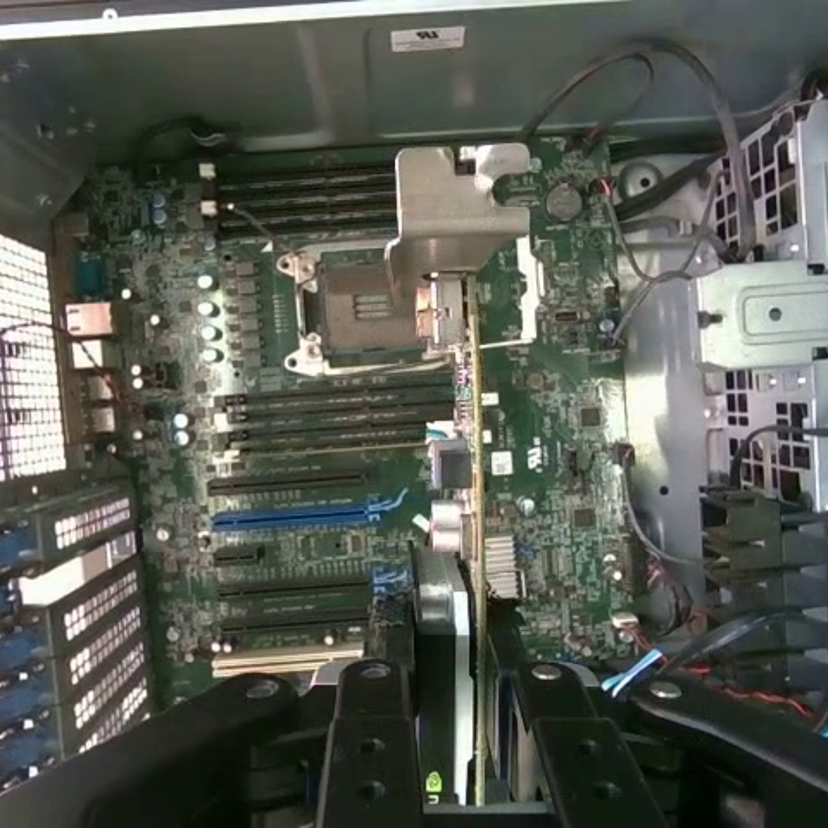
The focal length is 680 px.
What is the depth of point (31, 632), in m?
0.281
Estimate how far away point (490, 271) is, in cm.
38.9
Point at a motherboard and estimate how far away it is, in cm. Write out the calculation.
Pixel: (290, 421)
Edges: (104, 438), (621, 390)
Span in pixels = sqrt((621 - 104)**2 + (438 - 390)**2) = 519 px
Actual span ~ 29.6 cm
Depth = focal length * actual span / span in pixels = 680 * 29.6 / 519 = 38.8 cm
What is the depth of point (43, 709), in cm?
28.3
